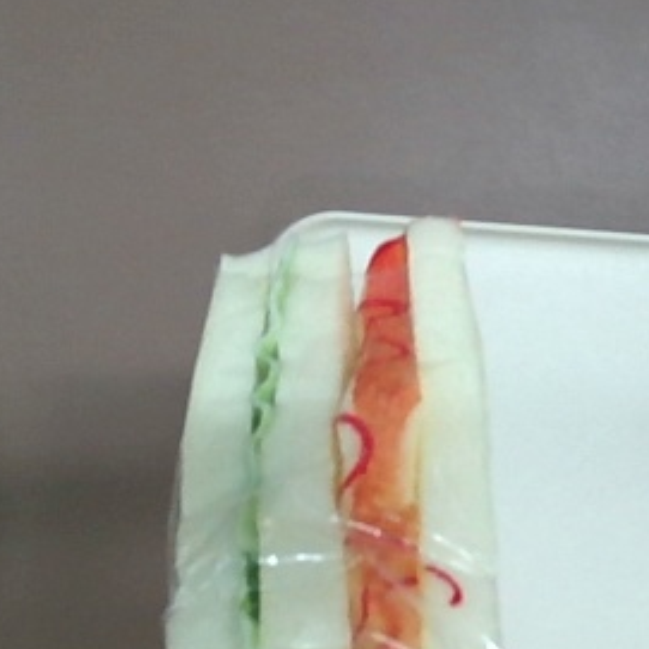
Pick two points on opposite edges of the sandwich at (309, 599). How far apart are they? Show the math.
Actual size ≈ 4.4 cm
Endpoints: (171, 599), (499, 599)
Size in pixels = 499 - 171 = 328 px
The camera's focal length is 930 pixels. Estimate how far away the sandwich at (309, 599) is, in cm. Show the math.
Depth = focal length × actual size / size in pixels = 930 × 4.4 / 328 = 12.5 cm
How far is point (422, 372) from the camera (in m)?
0.139
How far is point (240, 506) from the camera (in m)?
0.128
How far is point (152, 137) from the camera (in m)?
0.415
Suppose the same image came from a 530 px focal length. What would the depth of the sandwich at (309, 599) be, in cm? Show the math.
Depth = focal length × actual size / size in pixels = 530 × 4.4 / 328 = 7.1 cm
